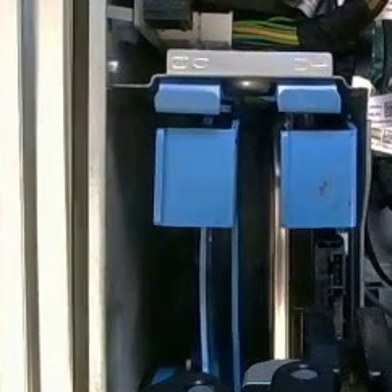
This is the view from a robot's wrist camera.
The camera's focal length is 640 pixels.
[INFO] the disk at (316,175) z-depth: 17.1 cm
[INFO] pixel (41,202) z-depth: 34.5 cm
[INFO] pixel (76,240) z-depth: 16.5 cm
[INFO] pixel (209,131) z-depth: 17.2 cm
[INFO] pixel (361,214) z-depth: 17.5 cm
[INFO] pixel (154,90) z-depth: 17.3 cm
